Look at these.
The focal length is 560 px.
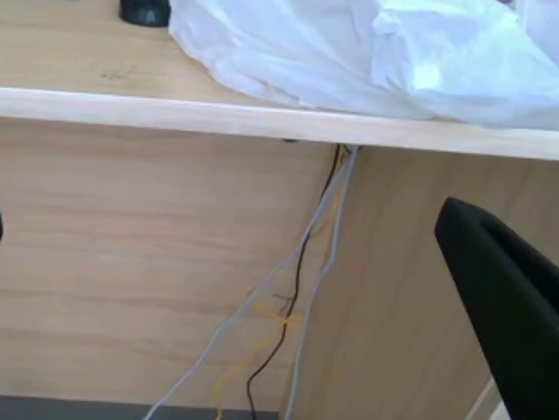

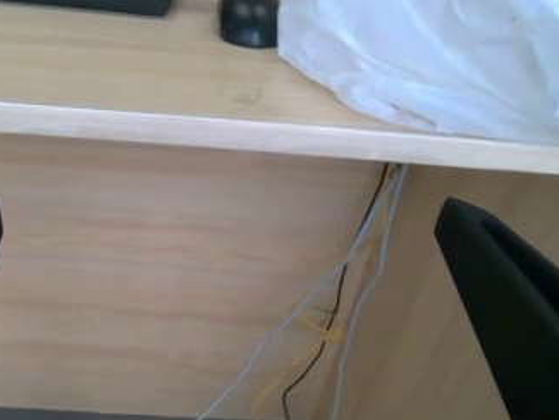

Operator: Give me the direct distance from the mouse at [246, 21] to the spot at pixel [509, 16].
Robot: 21.5 cm
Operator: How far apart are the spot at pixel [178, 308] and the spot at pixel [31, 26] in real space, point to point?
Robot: 67.5 cm
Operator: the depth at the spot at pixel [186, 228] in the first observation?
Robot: 94.1 cm
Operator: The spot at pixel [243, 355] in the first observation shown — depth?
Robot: 112.3 cm
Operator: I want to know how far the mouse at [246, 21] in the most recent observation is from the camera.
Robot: 45.2 cm
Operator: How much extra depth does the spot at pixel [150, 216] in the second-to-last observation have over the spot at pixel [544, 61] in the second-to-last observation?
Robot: 64.8 cm
